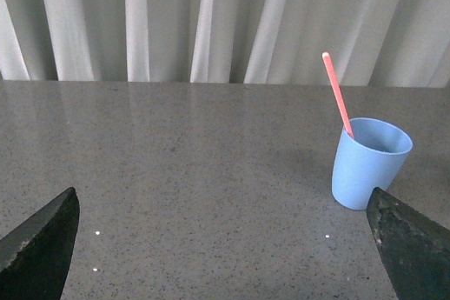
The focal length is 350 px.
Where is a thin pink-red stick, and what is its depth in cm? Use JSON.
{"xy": [331, 72], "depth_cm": 36.0}
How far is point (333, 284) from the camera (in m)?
0.352
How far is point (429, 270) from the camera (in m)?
0.077
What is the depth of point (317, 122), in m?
0.630
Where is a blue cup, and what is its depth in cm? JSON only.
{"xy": [370, 159], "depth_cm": 38.9}
